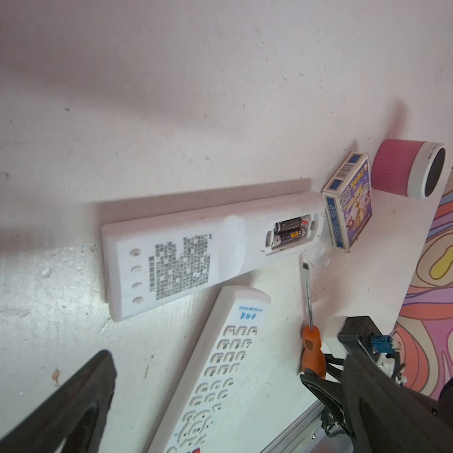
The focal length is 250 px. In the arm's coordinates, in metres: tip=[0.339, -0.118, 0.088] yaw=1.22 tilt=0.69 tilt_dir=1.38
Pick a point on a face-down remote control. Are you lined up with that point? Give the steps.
Face-down remote control: pixel (177, 255)
Spot straight below the gripper: (152, 286)
Error right in the picture ≈ 0.015 m
Error up in the picture ≈ 0.013 m
Picture right, in the arm's axes = (cos(yaw), sin(yaw)) = (cos(1.22), sin(1.22)) = (0.344, 0.939)
Picture up, in the arm's axes = (-sin(yaw), cos(yaw)) = (-0.939, 0.344)
Move = error right × picture right + error up × picture up = 0.015 × (0.344, 0.939) + 0.013 × (-0.939, 0.344) = (-0.007, 0.019) m
Target = tip + move = (0.339, -0.118) + (-0.007, 0.019) = (0.332, -0.099) m
Distance to move = √((-0.007)² + 0.019²) = 0.02025 m
Lined up (within 0.02 m)? 0.02025 ≥ 0.02, so no
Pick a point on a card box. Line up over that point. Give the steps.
Card box: pixel (348, 200)
Spot straight below the gripper: (152, 286)
Error right in the picture ≈ 0.206 m
Error up in the picture ≈ 0.009 m
Picture right, in the arm's axes = (cos(yaw), sin(yaw)) = (cos(1.22), sin(1.22)) = (0.344, 0.939)
Picture up, in the arm's axes = (-sin(yaw), cos(yaw)) = (-0.939, 0.344)
Move = error right × picture right + error up × picture up = 0.206 × (0.344, 0.939) + 0.009 × (-0.939, 0.344) = (0.062, 0.197) m
Target = tip + move = (0.339, -0.118) + (0.062, 0.197) = (0.401, 0.079) m
Distance to move = √(0.062² + 0.197²) = 0.207 m
Lined up before moving (within 0.02 m)? 0.207 ≥ 0.02, so no
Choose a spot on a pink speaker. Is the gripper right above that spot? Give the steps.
Pink speaker: pixel (401, 168)
Spot straight below the gripper: (152, 286)
Error right in the picture ≈ 0.293 m
Error up in the picture ≈ 0.032 m
Picture right, in the arm's axes = (cos(yaw), sin(yaw)) = (cos(1.22), sin(1.22)) = (0.344, 0.939)
Picture up, in the arm's axes = (-sin(yaw), cos(yaw)) = (-0.939, 0.344)
Move = error right × picture right + error up × picture up = 0.293 × (0.344, 0.939) + 0.032 × (-0.939, 0.344) = (0.071, 0.286) m
Target = tip + move = (0.339, -0.118) + (0.071, 0.286) = (0.410, 0.168) m
Distance to move = √(0.071² + 0.286²) = 0.295 m
Lined up (within 0.02 m)? 0.295 ≥ 0.02, so no
